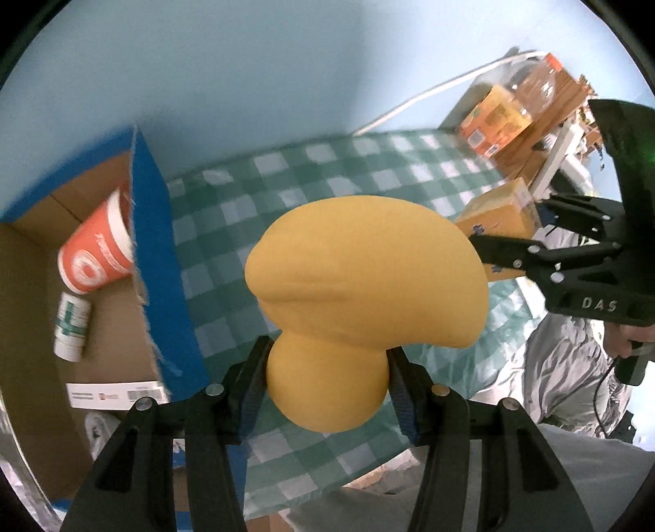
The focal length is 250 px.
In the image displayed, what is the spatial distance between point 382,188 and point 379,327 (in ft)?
0.861

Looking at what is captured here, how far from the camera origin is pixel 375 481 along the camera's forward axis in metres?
0.204

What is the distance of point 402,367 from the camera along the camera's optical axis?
0.301ft

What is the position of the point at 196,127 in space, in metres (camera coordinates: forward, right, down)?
(0.199, -0.132, -0.152)

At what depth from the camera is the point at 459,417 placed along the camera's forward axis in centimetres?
5.9

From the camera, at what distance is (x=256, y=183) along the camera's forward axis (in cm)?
26.4

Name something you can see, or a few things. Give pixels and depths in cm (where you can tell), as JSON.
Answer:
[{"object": "orange paper cup", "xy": [98, 254]}, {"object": "yellow mushroom-shaped toy", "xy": [364, 274], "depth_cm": 7.4}, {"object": "blue cardboard box", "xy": [163, 254], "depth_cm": 17.5}, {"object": "small white bottle", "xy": [71, 327]}, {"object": "white packet", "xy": [114, 395]}]

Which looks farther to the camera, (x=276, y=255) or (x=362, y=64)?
(x=362, y=64)

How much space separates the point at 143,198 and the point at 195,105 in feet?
0.354

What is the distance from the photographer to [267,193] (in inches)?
10.42

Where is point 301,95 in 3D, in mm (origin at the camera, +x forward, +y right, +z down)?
(225, -27, -200)

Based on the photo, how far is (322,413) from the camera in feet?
0.289

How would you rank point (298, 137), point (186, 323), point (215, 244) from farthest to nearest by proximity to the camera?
point (298, 137) > point (215, 244) > point (186, 323)

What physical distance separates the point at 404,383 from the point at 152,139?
28.3 centimetres

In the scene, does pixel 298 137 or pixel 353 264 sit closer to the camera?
pixel 353 264

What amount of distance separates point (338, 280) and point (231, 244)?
19.6cm

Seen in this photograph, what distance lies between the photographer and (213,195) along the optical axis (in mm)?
249

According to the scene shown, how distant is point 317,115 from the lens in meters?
0.268
